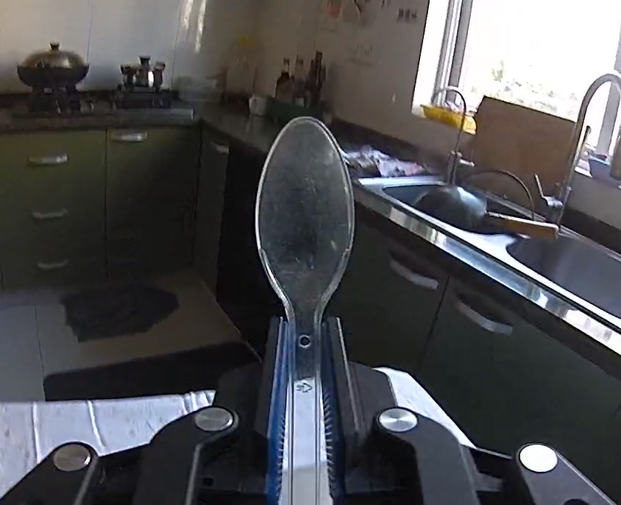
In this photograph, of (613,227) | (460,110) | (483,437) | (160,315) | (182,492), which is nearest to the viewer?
(182,492)

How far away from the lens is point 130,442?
42.4cm

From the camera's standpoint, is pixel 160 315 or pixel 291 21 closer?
pixel 160 315

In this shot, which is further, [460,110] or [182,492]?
[460,110]

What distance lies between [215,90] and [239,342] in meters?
1.297

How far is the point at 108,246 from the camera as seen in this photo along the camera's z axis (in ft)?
5.861

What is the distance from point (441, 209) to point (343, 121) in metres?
0.973

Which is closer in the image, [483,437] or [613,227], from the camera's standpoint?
[483,437]

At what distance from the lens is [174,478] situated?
6.6 cm

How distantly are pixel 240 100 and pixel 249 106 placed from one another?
290 mm

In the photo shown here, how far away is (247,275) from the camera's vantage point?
62.79 inches

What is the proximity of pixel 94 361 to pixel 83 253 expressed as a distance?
0.481 meters

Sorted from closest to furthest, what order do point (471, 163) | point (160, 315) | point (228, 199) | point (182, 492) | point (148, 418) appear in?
point (182, 492)
point (148, 418)
point (471, 163)
point (228, 199)
point (160, 315)

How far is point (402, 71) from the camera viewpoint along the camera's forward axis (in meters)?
1.602

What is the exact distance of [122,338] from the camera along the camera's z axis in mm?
1652

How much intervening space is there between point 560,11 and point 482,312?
1.062 meters

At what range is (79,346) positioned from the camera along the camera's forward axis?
1.550 meters

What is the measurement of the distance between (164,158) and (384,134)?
2.926ft

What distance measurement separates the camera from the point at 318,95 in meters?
1.906

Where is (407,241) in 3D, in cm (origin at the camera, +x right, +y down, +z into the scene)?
(19.9, -2.2, 91.1)

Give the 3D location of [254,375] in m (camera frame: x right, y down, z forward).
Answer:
(-0.013, 0.028, 0.100)

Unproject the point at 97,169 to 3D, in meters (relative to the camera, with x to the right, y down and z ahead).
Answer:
(-0.831, -0.314, 1.610)

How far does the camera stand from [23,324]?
5.131 ft
